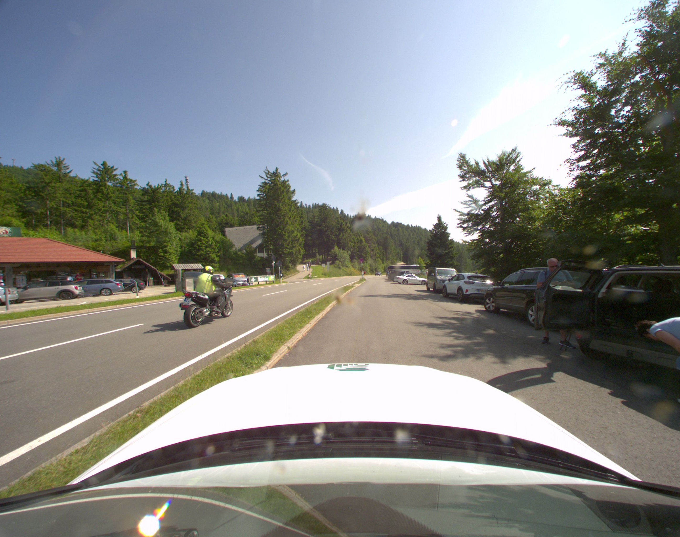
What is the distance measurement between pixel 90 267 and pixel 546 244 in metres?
42.3

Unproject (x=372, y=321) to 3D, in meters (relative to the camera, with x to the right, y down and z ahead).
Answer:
(0.81, 1.57, 7.34)

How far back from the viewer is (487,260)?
17.4m

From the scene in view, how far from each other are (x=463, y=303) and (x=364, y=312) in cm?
602

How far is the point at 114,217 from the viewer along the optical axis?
190 ft

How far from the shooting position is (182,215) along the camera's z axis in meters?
71.0

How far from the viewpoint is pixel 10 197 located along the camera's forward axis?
161 ft

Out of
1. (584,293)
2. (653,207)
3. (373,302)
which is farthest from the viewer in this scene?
(373,302)

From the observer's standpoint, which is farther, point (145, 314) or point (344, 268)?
point (344, 268)

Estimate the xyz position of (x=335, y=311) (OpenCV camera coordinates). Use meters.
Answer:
(-0.32, 1.61, 9.27)

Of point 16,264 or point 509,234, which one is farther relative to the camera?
point 16,264

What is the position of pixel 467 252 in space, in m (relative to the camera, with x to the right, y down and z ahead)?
(9.51, -1.10, 19.63)

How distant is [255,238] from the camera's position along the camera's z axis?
7391 cm

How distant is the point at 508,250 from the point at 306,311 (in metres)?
14.4

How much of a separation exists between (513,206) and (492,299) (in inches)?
333

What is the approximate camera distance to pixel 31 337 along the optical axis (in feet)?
19.3

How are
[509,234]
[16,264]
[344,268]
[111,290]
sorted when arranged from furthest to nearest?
1. [344,268]
2. [16,264]
3. [111,290]
4. [509,234]

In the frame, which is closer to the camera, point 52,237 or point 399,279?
point 399,279

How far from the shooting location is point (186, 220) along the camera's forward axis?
235 feet

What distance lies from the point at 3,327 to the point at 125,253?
3849 cm

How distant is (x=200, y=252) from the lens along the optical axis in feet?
132

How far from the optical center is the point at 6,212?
4843 cm

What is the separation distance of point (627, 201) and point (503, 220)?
9.54 meters
